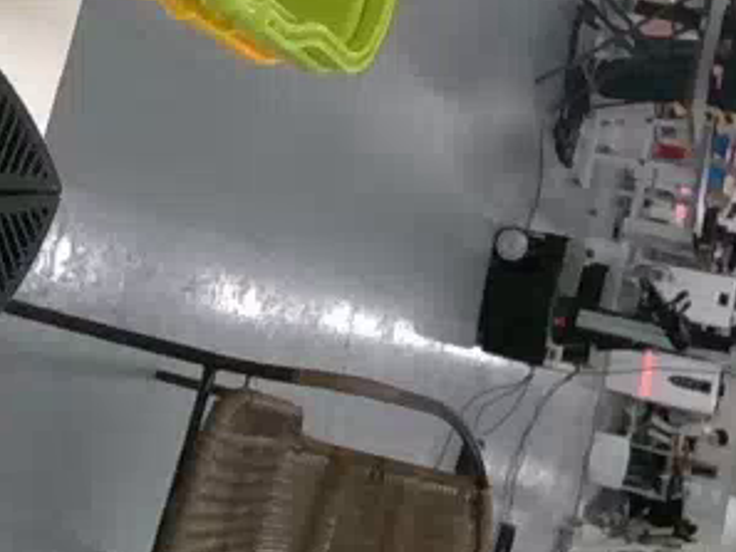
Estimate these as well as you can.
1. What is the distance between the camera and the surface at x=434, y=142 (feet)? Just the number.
11.1
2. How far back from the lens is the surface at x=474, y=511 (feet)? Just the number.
5.8
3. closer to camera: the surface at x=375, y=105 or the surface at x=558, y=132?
surface at x=375, y=105
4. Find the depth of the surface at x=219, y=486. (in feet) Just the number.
4.9
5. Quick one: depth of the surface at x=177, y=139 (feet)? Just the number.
6.3
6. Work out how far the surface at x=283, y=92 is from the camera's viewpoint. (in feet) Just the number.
7.5
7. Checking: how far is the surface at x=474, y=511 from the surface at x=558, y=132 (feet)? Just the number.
12.2
